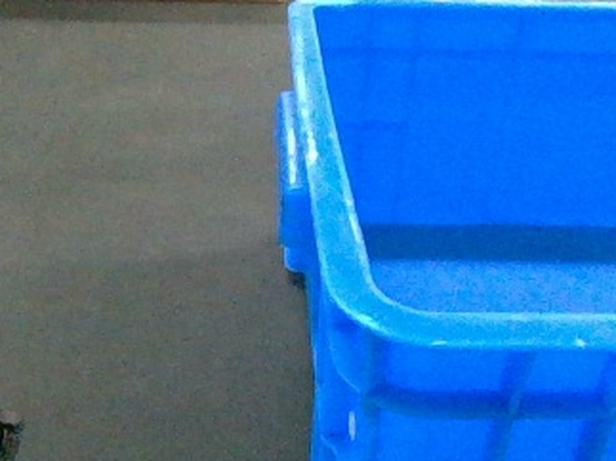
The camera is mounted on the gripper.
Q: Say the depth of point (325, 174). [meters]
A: roughly 0.272 m
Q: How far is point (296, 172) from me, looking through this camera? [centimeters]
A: roughly 31.5 cm
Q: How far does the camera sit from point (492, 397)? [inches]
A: roughly 8.5 in
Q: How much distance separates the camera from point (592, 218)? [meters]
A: roughly 0.548 m
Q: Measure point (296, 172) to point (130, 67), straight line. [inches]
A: roughly 23.9 in
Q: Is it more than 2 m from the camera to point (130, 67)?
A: nope
